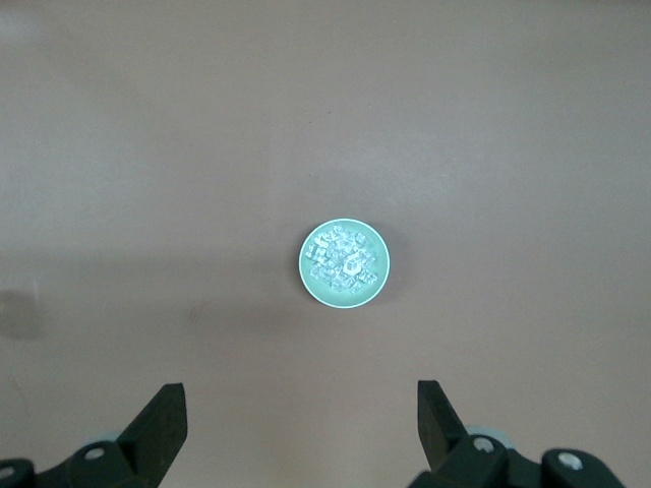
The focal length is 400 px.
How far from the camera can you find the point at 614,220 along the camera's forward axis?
0.624 metres

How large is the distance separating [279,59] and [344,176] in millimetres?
207

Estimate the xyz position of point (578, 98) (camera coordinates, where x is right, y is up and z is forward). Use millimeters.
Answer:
(390, 230, 607)

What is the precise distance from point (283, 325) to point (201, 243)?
0.189 meters

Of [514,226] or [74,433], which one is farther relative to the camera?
[74,433]

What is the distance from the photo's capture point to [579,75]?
60.4cm

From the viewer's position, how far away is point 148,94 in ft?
2.018

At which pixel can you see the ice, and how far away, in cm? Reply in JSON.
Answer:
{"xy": [344, 263], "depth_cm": 61.9}

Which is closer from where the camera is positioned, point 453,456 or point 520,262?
point 453,456

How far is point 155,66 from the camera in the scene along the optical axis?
611mm

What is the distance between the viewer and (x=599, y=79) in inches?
23.78

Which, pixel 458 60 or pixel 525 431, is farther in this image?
pixel 525 431

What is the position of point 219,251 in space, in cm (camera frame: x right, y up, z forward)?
(-17.6, -1.0, 63.9)

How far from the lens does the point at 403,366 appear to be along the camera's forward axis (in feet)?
2.146

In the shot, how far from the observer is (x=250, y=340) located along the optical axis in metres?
0.652

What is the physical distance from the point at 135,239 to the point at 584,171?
0.727 m

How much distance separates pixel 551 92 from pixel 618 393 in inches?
20.07

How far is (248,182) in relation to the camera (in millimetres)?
627
